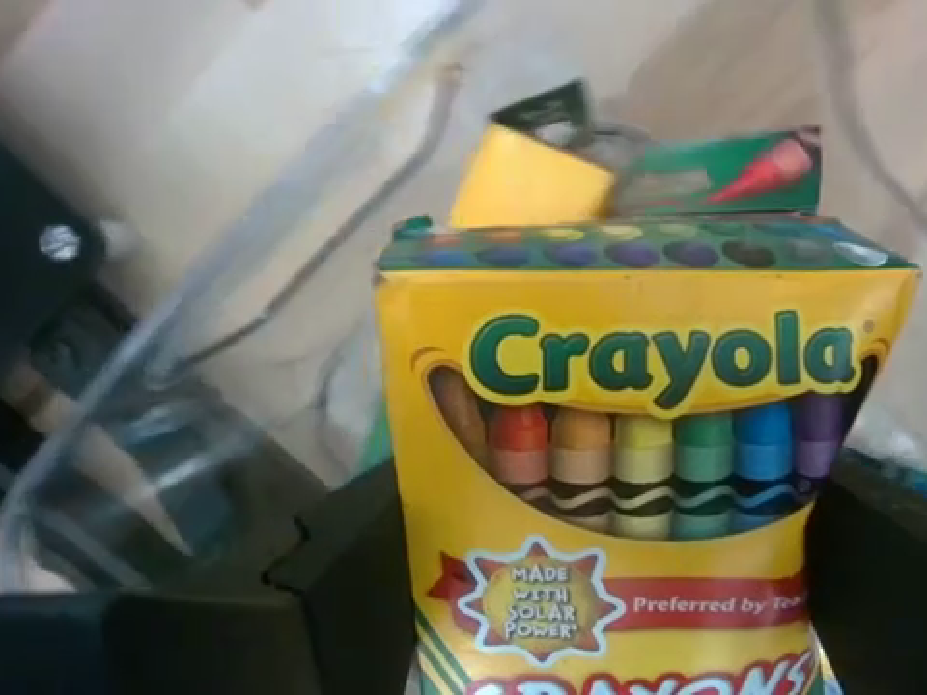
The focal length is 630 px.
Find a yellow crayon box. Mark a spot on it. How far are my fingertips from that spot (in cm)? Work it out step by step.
Where the fingertips would meet: pixel (614, 462), depth ≈ 11.0 cm
Yellow crayon box: pixel (636, 360), depth ≈ 7.4 cm
Ahead = object depth − fingertip depth = 7.4 − 11.0 = -3.6 cm
Right of the fingertips ≈ -0.1 cm
Down from the fingertips ≈ -1.8 cm
Distance = √(ahead² + right² + down²) = √((-3.6)² + (-0.1)² + (-1.8)²) = 4.0 cm
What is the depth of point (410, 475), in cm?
8.0
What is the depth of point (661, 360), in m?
0.074
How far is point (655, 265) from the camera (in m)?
0.073
